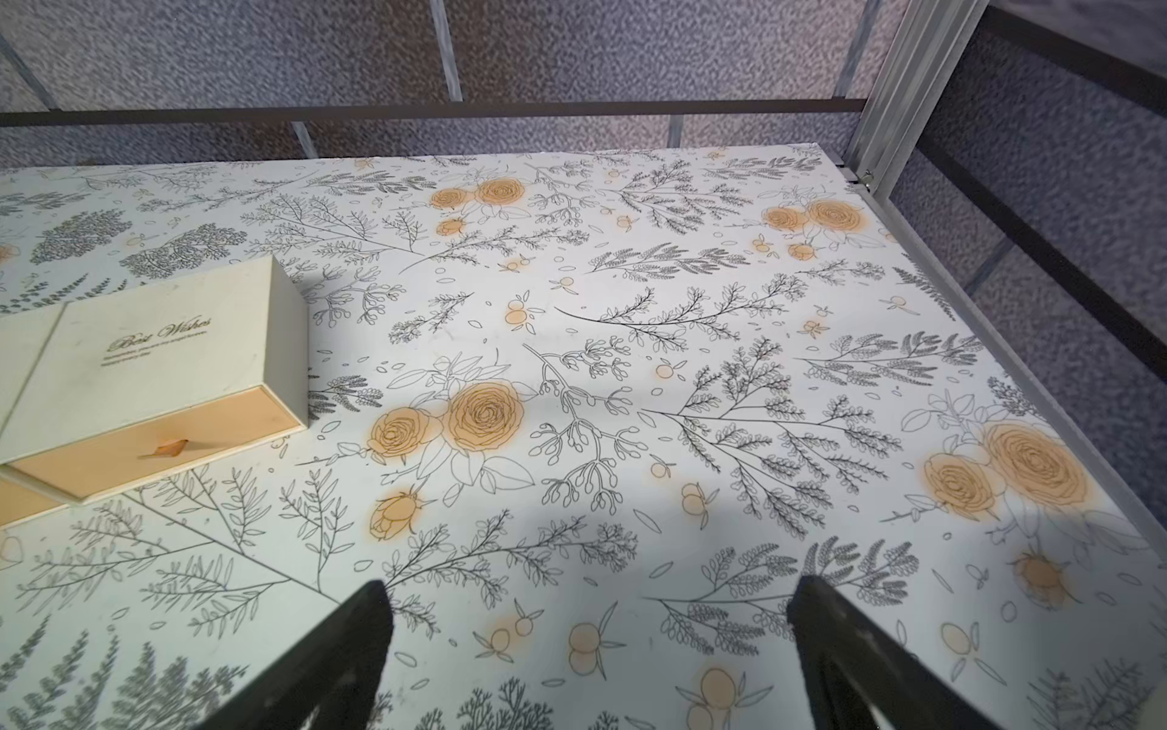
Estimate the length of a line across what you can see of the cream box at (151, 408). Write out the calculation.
Actual size ≈ 9.4 cm
Opposite edges: (124, 291), (167, 474)
Apparent size = sqrt((167 - 124)^2 + (474 - 291)^2) = 188 px
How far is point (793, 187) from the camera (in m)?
0.33
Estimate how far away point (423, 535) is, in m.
0.17
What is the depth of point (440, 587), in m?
0.16
